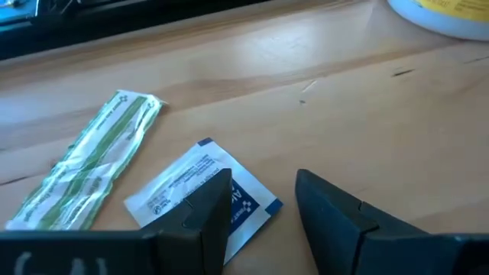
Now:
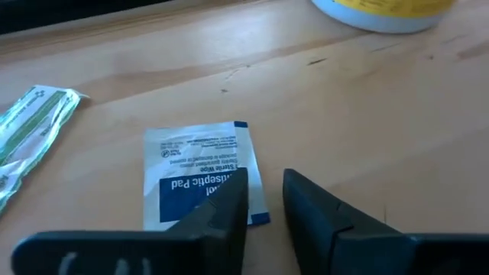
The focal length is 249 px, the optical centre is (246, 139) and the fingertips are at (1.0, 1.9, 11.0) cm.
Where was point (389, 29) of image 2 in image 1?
[486, 37]
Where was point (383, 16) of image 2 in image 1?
[481, 22]
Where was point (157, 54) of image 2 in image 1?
[233, 61]
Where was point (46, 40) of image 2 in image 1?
[128, 47]
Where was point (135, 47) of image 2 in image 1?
[210, 54]
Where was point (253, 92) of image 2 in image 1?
[332, 104]
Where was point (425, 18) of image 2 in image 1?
out of view
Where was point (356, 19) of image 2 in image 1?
[447, 26]
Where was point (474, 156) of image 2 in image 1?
out of view
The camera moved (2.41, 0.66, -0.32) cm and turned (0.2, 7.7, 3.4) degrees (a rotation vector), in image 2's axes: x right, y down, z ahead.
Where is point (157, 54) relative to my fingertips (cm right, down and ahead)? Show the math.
Match in image 1: (233, 61)
Lens distortion: small
Without the rotation = (233, 61) rotated by (-0.2, -7.7, -3.4) degrees = (194, 63)
Parallax in x = 194 − 157 = 37 px
Pixels from centre = 194 − 246 = -52 px
Depth = (focal length × move right − pixels from centre × move ahead) ÷ parallax = (249 × 2.41 − (-52) × (-0.32)) ÷ 37 = (600.09 − 16.64) ÷ 37 = 583.45 ÷ 37 = 15.8 cm
Right of the camera = (x − centre x) × depth ÷ focal length = (157 − 246) × 15.8 ÷ 249 = -5.6 cm
Down from the camera = (y − centre y) × depth ÷ focal length = (54 − 139) × 15.8 ÷ 249 = -5.4 cm
Offset = (right, down, depth) − fingertips = (-5.6, -5.4, 15.8) − (1.0, 1.9, 11.0) = (-6.6, -7.3, 4.8) cm
Between the fingers? no
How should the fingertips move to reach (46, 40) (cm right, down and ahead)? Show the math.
Match in image 1: (128, 47)
Lens distortion: small
Without the rotation = (128, 47) rotated by (-0.2, -7.7, -3.4) degrees = (78, 49)
Parallax in x = 78 − 46 = 32 px
Pixels from centre = 78 − 246 = -168 px
Depth = (focal length × move right − pixels from centre × move ahead) ÷ parallax = (249 × 2.41 − (-168) × (-0.32)) ÷ 32 = (600.09 − 53.76) ÷ 32 = 546.33 ÷ 32 = 17.1 cm
Right of the camera ≈ -14.0 cm
Down from the camera ≈ -6.9 cm
Offset = (right, down, depth) − fingertips = (-14.0, -6.9, 17.1) − (1.0, 1.9, 11.0) = (-15.0, -8.8, 6.1) cm
Between the fingers? no
